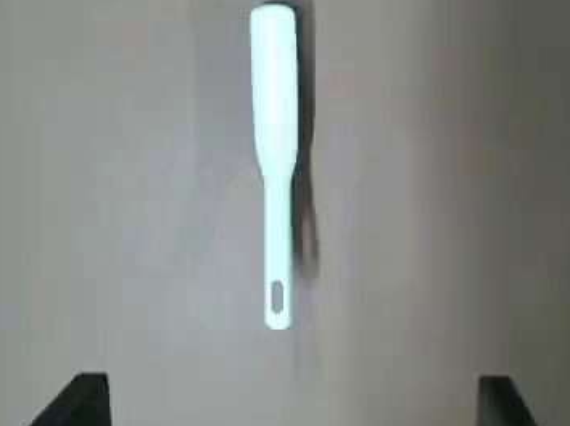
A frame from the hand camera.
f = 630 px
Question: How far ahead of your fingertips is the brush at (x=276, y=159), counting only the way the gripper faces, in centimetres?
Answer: Around 39.4 cm to go.

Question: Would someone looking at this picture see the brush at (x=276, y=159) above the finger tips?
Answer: Yes.

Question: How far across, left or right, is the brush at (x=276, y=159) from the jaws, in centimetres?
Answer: Should be 4.6 cm left.

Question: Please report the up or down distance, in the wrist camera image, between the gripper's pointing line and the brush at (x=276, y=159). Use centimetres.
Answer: I'd say 2.2 cm up.

